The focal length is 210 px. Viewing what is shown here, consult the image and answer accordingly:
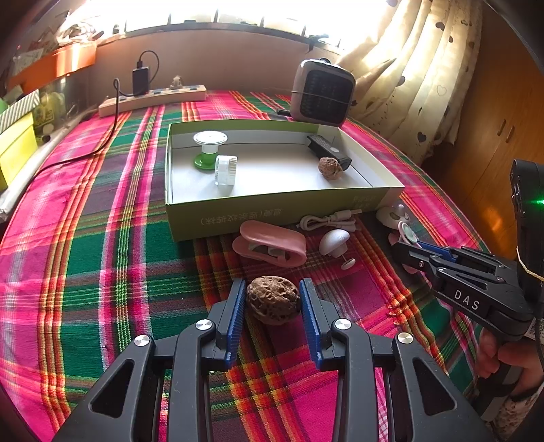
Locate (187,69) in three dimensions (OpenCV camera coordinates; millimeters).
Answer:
(-243, -465, 434)

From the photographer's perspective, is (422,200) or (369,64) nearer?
(422,200)

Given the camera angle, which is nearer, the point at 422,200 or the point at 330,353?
the point at 330,353

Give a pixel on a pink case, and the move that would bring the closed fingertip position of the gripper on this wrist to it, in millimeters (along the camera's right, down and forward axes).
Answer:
(272,246), offset (0, -25, -2)

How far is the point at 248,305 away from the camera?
10.9cm

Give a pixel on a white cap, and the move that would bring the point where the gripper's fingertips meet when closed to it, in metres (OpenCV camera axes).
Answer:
(225, 169), offset (-0.039, -0.087, 0.039)

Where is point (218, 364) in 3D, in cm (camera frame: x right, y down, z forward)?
(-1.9, 4.9, 6.3)

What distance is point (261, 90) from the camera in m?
0.549

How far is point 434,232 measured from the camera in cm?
22.4

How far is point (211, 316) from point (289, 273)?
72 mm

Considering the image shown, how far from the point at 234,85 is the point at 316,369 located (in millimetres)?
680

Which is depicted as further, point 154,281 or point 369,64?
point 369,64

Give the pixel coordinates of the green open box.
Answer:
[272,211]

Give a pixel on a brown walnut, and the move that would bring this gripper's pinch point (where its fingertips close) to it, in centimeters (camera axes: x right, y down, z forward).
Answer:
[272, 300], offset (0.0, 0.0, -3.0)

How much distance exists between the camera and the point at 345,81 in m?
0.297

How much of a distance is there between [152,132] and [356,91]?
1.960ft

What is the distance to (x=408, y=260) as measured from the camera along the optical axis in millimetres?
150

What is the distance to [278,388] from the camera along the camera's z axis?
9.2 centimetres

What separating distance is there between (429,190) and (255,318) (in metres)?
0.393

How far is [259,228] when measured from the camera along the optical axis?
0.438 feet

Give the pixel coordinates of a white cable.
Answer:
(329, 221)

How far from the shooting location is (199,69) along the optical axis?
44.7 cm

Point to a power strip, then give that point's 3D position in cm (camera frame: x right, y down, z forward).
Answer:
(153, 99), at (-25.2, -28.1, 32.7)
